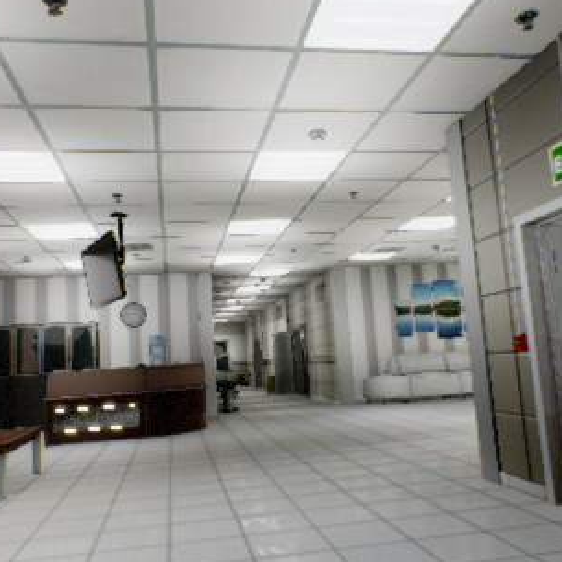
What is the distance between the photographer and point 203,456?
762cm

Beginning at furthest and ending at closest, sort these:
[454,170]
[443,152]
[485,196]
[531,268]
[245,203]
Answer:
[245,203] → [443,152] → [454,170] → [485,196] → [531,268]

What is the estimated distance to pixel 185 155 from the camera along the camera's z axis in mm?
6013

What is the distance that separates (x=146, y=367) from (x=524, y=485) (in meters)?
6.73

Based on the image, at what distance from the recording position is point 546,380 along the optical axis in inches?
177

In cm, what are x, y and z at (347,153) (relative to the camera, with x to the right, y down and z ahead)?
(71, -137, 632)

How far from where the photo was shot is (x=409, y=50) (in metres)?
4.20

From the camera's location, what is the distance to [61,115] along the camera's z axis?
16.0ft

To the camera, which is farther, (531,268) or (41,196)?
(41,196)

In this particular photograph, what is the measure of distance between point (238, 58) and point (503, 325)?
9.92ft

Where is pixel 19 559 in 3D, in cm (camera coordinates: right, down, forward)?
(-169, 179, 381)

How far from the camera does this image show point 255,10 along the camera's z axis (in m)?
3.58

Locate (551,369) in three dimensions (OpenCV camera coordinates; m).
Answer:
(2.05, 0.67, 4.51)

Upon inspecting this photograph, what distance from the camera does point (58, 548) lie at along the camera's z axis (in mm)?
4005

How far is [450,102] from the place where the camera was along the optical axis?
5131 millimetres

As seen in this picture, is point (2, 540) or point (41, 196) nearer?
point (2, 540)

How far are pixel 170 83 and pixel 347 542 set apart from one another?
11.4 feet

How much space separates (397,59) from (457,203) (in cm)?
175

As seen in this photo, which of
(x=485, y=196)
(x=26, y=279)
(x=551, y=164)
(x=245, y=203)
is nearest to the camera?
(x=551, y=164)

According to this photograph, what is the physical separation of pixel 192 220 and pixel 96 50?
485cm

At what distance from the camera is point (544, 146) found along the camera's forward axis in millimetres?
4332

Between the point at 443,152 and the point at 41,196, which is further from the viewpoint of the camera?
the point at 41,196

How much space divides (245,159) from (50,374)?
562 cm
